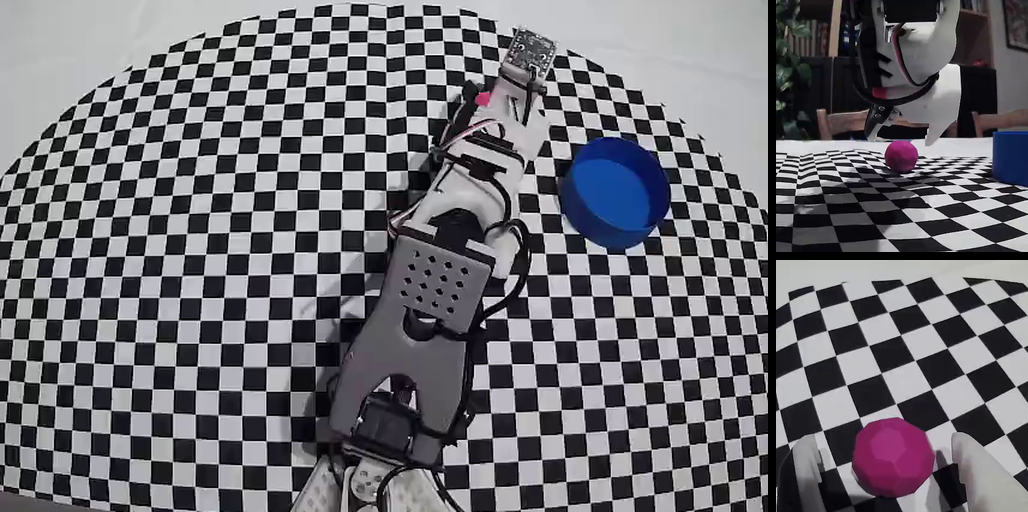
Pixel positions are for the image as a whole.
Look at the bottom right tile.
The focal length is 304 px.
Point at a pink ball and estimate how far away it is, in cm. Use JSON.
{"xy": [893, 457], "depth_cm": 10.6}
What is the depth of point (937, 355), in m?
0.168
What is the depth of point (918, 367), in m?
0.164
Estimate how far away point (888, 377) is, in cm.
16.1
